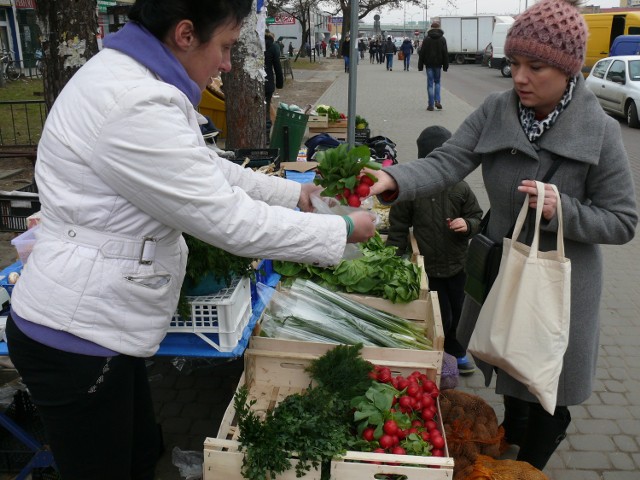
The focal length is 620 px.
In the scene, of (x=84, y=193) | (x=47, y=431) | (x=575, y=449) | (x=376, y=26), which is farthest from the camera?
(x=376, y=26)

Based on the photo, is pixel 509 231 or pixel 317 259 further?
pixel 509 231

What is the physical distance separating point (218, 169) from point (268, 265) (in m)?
2.13

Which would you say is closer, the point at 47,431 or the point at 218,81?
the point at 47,431

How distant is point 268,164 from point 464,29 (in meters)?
40.7

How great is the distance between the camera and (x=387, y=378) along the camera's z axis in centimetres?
303

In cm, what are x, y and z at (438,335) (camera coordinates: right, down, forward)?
(61, 49, 315)

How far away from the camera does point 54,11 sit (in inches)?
205

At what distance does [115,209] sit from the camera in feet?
5.79

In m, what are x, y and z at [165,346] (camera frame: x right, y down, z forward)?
(-0.70, 0.49, 2.81)

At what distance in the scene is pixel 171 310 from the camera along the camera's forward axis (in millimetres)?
2061

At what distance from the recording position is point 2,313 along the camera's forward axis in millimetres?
3037

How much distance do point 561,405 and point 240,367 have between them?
2375 millimetres

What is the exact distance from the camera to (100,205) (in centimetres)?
175

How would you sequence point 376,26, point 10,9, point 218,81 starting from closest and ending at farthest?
point 218,81 < point 10,9 < point 376,26

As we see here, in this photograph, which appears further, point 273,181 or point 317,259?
point 273,181

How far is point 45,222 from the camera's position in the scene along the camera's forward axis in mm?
1854

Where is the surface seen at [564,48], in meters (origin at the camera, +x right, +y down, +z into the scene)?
(0.86, -0.67, 2.17)

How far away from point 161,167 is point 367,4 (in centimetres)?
5835

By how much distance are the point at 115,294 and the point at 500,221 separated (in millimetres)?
1580

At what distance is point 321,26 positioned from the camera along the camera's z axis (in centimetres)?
7725

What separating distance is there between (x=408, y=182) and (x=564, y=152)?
65 cm

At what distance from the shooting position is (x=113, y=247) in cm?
180
